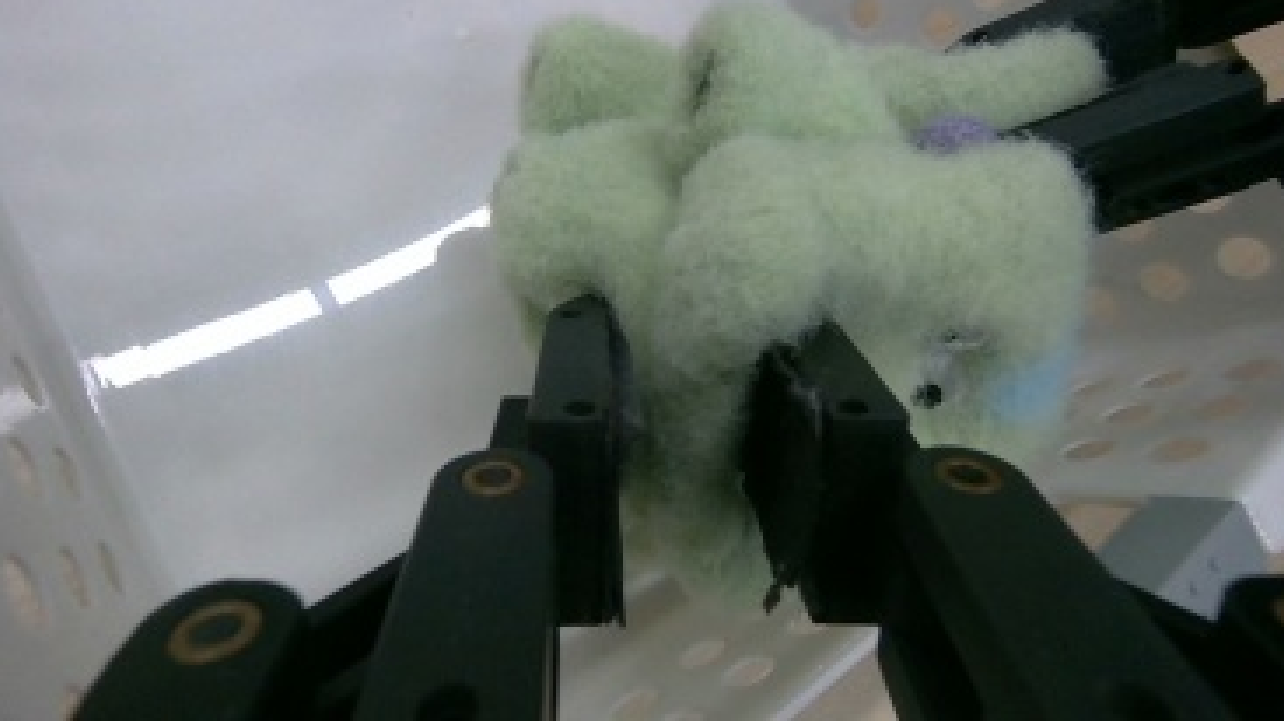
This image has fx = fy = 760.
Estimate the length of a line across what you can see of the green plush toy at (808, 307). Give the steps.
Actual span ~ 7.0 cm
Edge pixels: (507, 280), (1072, 332)
Apparent span = sqrt((1072 - 507)**2 + (332 - 280)**2) = 567 px
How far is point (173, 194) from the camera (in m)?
0.15
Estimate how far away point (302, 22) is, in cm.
16.4
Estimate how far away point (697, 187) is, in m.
0.09
